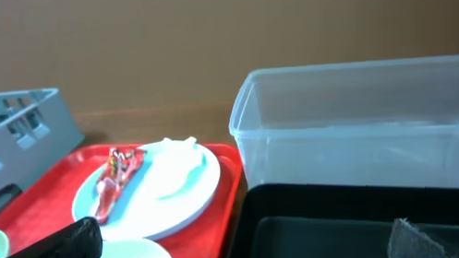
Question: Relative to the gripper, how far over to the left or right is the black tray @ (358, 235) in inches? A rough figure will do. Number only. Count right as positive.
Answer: +4

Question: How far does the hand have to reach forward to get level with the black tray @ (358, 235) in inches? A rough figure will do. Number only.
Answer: 6

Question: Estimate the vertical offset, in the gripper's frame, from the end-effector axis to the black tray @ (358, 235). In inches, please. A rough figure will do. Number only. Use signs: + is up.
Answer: -6

